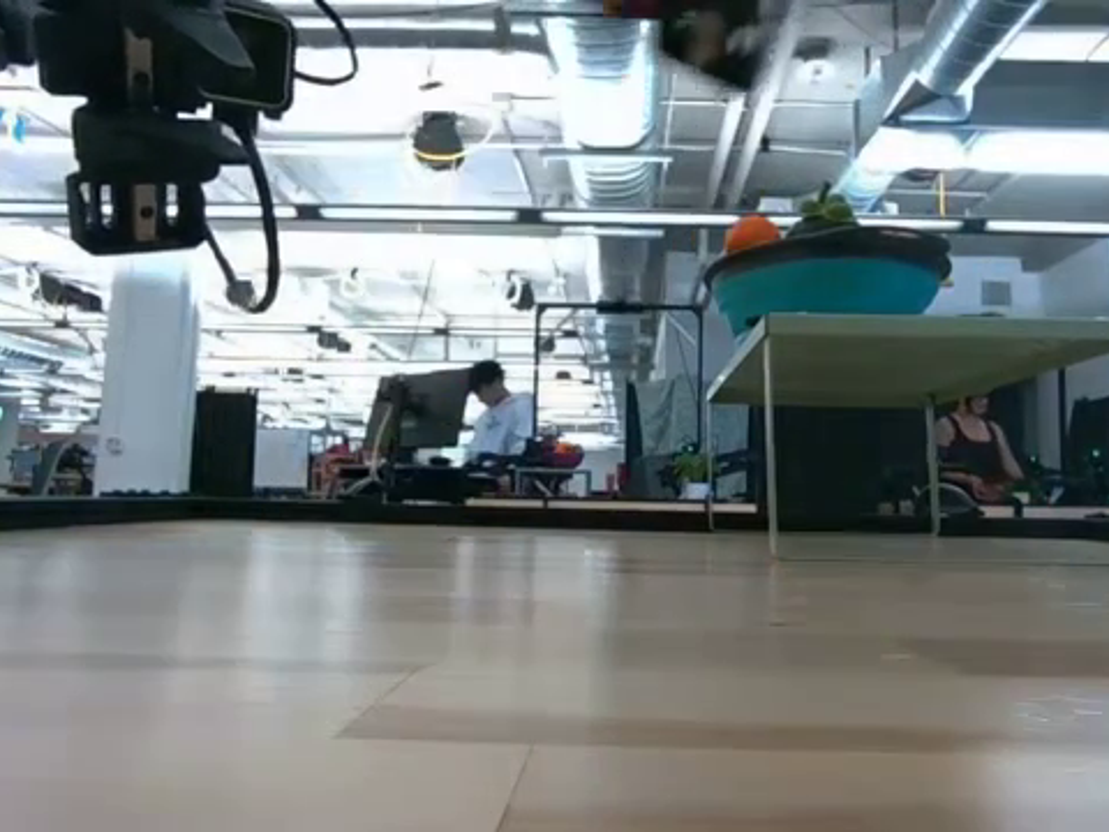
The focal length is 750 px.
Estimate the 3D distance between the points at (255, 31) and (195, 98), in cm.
4.6
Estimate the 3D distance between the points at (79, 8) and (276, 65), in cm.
8.4
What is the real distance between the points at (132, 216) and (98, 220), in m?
0.015
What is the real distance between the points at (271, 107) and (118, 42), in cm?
7.5
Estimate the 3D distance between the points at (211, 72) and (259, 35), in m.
0.030
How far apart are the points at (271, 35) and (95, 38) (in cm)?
8.0
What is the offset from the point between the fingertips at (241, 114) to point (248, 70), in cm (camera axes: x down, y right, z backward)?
-1.3, 0.7, 0.8
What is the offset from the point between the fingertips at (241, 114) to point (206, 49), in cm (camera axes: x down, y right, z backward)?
-1.9, -0.6, 1.3
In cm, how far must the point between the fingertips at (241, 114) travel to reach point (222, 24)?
3.6
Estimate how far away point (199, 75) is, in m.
0.366
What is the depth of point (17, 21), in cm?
32.2
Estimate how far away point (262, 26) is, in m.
0.368
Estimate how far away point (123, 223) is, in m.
0.365
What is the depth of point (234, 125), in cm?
39.2
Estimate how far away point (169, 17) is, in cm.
27.8
